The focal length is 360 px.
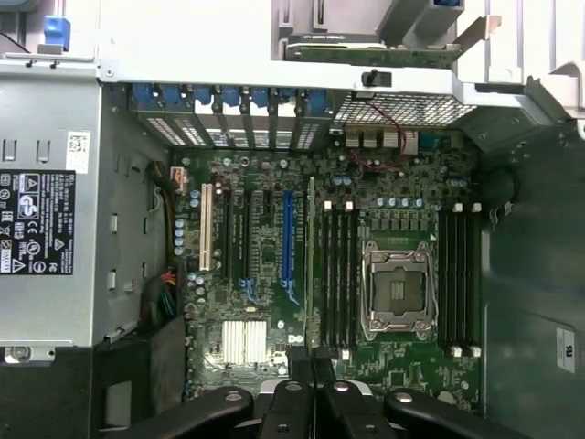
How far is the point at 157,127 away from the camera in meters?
0.298

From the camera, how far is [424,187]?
0.383 meters

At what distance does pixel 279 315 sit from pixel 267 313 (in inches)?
0.49

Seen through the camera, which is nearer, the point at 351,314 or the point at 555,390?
the point at 555,390

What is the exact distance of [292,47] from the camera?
32.6 centimetres

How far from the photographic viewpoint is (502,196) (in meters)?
0.351

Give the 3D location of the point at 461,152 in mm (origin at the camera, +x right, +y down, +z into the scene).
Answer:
(184, -78, 388)

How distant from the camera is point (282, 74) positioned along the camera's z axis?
0.742 ft

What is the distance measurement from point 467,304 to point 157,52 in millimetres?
430

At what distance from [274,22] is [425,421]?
0.412m

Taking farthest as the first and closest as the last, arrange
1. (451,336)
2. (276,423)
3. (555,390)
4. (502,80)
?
(502,80) → (451,336) → (555,390) → (276,423)

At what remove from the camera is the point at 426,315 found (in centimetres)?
37.5

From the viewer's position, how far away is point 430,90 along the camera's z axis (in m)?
0.231

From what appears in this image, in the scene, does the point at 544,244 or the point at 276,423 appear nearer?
the point at 276,423

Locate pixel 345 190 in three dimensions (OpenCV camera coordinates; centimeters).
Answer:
(5.7, -3.5, 37.8)

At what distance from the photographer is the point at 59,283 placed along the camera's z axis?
8.57 inches

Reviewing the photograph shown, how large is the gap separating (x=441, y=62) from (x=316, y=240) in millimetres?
211

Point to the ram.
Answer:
[311, 256]
